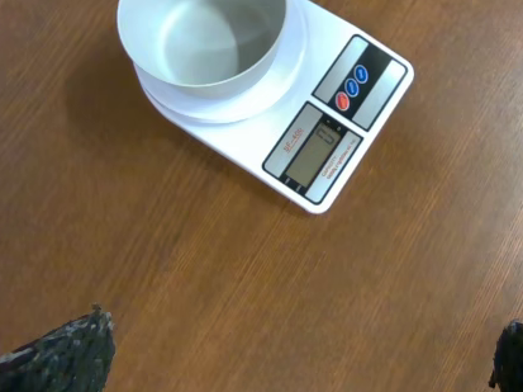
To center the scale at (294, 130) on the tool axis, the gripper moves 1.3 cm left and 2.6 cm down.
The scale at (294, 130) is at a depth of 33.1 cm.
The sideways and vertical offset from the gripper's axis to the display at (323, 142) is 1.0 cm right and 3.5 cm down.
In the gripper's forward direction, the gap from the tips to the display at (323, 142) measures 24.6 cm.
